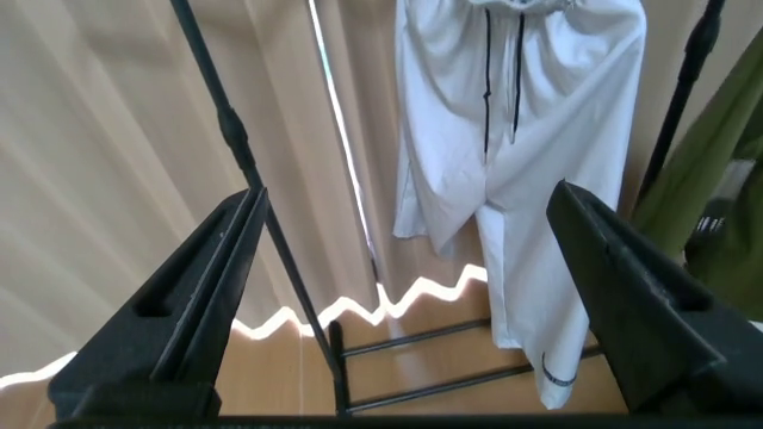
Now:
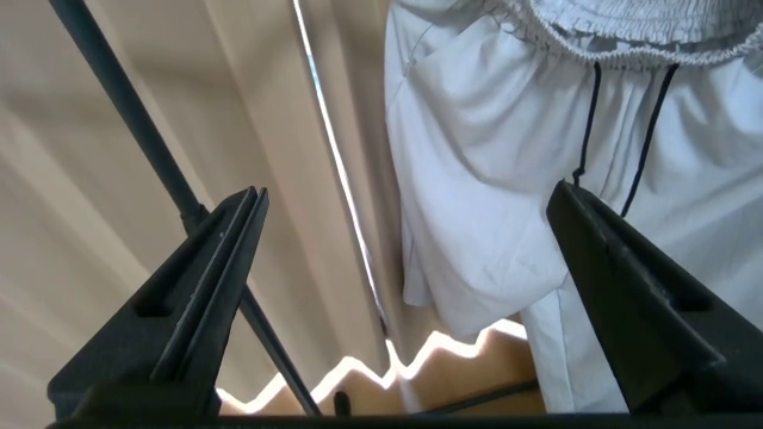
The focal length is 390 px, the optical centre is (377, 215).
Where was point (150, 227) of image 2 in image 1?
[189, 158]
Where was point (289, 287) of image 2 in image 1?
[294, 221]
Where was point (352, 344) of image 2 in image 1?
[347, 285]
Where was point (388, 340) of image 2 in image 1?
[378, 283]
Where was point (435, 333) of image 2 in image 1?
[421, 278]
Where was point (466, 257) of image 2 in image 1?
[428, 183]
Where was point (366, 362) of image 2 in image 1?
[359, 301]
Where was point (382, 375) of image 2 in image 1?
[372, 312]
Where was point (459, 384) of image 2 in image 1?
[436, 318]
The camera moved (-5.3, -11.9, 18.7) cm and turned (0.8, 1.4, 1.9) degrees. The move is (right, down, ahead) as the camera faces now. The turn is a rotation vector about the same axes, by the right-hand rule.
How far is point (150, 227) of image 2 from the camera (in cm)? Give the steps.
Same point in image 1: (189, 158)
Lens distortion: small
With the camera's turn undone = (189, 158) rotated by (-0.8, -1.4, -1.9) degrees = (176, 169)
Shift in y = 169 - 227 = -58 px
Pixels from centre = 169 - 215 = -46 px
Depth = (focal length * move down - pixels from centre * move ahead) / shift = (390 * (-11.9) - (-46) * 18.7) / (-58) = (-4641 - (-860.2)) / (-58) = -3780.8 / (-58) = 65.2 cm
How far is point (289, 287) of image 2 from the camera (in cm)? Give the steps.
Same point in image 1: (294, 221)
Lens distortion: small
With the camera's turn undone = (294, 221) rotated by (-0.8, -1.4, -1.9) degrees = (284, 229)
Shift in y = 229 - 287 = -58 px
Pixels from centre = 229 - 215 = 14 px
Depth = (focal length * move down - pixels from centre * move ahead) / shift = (390 * (-11.9) - 14 * 18.7) / (-58) = (-4641 - 261.8) / (-58) = -4902.8 / (-58) = 84.5 cm
